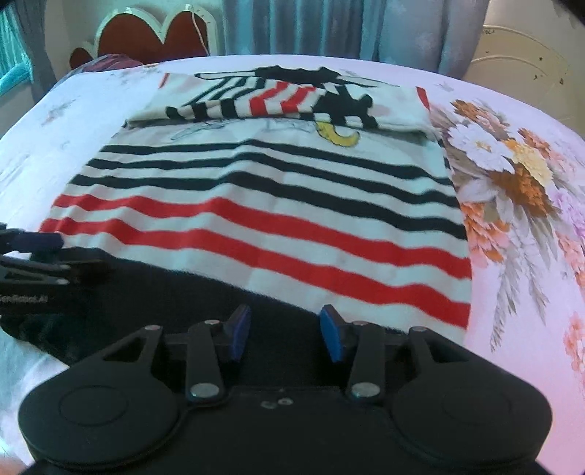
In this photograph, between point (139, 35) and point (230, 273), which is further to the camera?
point (139, 35)

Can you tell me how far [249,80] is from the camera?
0.370 meters

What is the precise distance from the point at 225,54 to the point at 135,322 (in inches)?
69.89

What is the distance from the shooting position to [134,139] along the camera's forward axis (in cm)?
29.8

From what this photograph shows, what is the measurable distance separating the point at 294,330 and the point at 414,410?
106 mm

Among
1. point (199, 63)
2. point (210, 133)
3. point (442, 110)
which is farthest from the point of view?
point (199, 63)

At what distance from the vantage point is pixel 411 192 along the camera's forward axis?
22.3cm

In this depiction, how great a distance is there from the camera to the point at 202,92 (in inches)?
14.29

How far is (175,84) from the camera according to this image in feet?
1.291

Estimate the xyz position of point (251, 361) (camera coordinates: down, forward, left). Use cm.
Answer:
(6.1, 13.7, 1.9)

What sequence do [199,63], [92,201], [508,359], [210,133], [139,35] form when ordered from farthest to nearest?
[139,35], [199,63], [210,133], [92,201], [508,359]

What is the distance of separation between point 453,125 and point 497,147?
0.258 ft

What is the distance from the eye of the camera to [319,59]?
0.523 metres

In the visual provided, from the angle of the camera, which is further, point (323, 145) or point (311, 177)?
point (323, 145)

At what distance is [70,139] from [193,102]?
0.245 meters

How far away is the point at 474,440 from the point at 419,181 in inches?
9.45

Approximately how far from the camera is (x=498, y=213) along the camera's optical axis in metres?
0.216

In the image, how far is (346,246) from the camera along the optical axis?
187 millimetres

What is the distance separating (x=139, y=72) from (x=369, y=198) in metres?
0.689

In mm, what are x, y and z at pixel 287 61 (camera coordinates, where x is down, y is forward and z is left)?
(-415, 504, -3)

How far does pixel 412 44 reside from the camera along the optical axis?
1.020 metres

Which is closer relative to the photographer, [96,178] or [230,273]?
[230,273]

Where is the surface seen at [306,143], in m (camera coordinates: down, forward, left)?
(-0.108, 0.268, -0.021)
